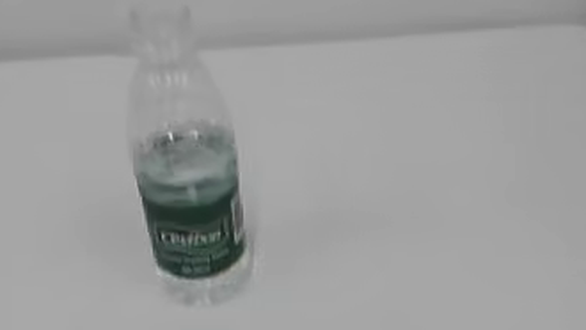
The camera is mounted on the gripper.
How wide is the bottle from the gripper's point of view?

around 55 millimeters

